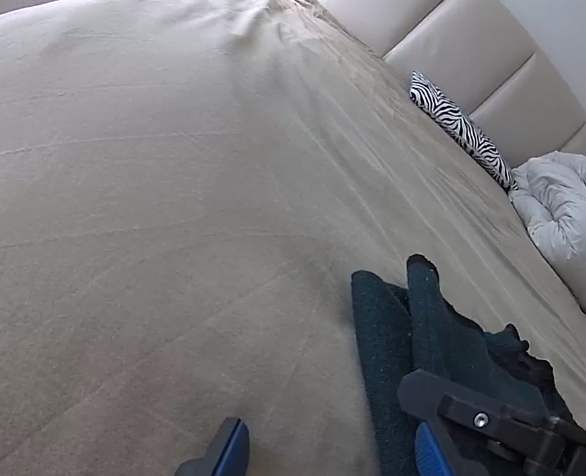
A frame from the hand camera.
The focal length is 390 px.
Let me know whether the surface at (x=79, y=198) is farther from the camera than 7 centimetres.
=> Yes
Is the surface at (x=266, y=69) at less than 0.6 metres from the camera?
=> Yes
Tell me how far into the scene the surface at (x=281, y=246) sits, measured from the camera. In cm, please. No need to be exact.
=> About 21 centimetres
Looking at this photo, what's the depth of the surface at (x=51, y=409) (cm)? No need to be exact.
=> About 9 centimetres
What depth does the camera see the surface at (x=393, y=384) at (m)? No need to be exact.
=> About 0.17 metres
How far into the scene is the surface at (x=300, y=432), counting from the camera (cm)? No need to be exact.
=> About 13 centimetres
